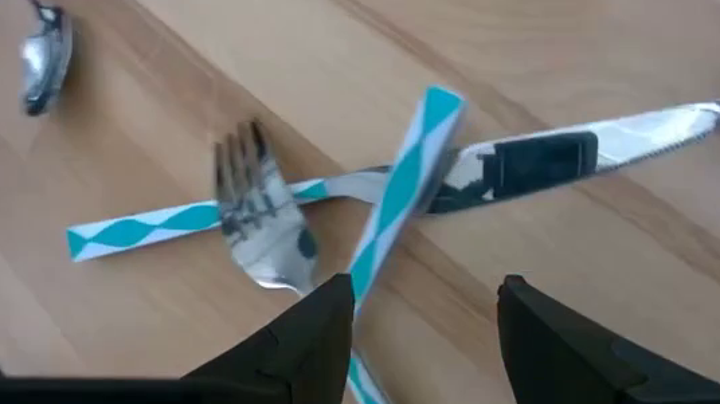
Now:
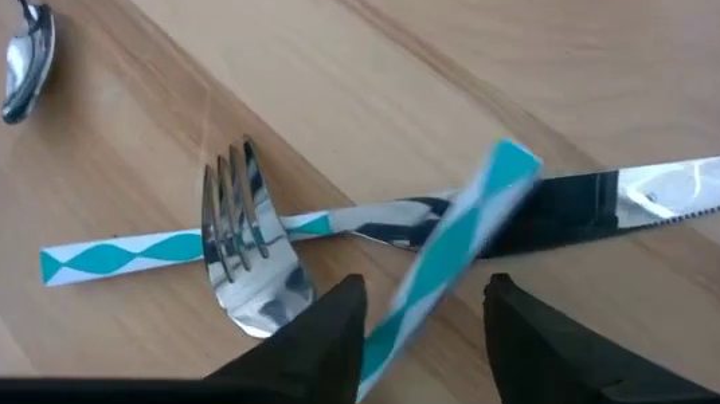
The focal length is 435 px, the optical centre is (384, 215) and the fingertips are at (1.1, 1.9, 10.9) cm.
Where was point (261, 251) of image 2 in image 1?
[271, 216]
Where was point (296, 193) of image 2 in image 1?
[297, 164]
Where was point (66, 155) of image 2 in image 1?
[84, 142]
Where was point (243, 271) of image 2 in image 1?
[255, 233]
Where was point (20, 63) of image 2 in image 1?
[38, 60]
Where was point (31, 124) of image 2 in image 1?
[51, 115]
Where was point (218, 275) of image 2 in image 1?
[233, 238]
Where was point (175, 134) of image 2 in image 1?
[184, 119]
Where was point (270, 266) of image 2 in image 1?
[280, 228]
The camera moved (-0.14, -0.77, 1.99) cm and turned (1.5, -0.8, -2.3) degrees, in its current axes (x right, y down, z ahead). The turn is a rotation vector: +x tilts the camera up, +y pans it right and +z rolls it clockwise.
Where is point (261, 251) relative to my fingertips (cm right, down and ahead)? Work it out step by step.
Match in image 1: (271, 216)
Lens distortion: small
Corrected for the turn = (271, 216) rotated by (-1.5, 0.8, 2.3) degrees = (277, 223)
Shift in y = 223 − 251 = -28 px
Pixels from centre = 223 − 215 = 8 px
Depth = (focal length × move down − pixels from centre × move ahead) / shift = (435 × (-0.77) − 8 × 1.99) / (-28) = (-334.95 − 15.92) / (-28) = -350.87 / (-28) = 12.5 cm
Right of the camera = (x − centre x) × depth / focal length = (261 − 384) × 12.5 / 435 = -3.5 cm
Down from the camera = (y − centre y) × depth / focal length = (251 − 215) × 12.5 / 435 = 1.0 cm
Offset = (right, down, depth) − fingertips = (-3.5, 1.0, 12.5) − (1.1, 1.9, 10.9) = (-4.6, -0.9, 1.6) cm
Between the fingers? no
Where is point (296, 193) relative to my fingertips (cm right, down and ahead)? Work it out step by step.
Match in image 1: (297, 164)
Lens distortion: small
Corrected for the turn = (297, 164) rotated by (-1.5, 0.8, 2.3) degrees = (305, 172)
Shift in y = 172 − 193 = -21 px
Pixels from centre = 172 − 215 = -43 px
Depth = (focal length × move down − pixels from centre × move ahead) / shift = (435 × (-0.77) − (-43) × 1.99) / (-21) = (-334.95 − (-85.57)) / (-21) = -249.38 / (-21) = 11.9 cm
Right of the camera = (x − centre x) × depth / focal length = (296 − 384) × 11.9 / 435 = -2.4 cm
Down from the camera = (y − centre y) × depth / focal length = (193 − 215) × 11.9 / 435 = -0.6 cm
Offset = (right, down, depth) − fingertips = (-2.4, -0.6, 11.9) − (1.1, 1.9, 10.9) = (-3.5, -2.5, 1.0) cm
Between the fingers? no
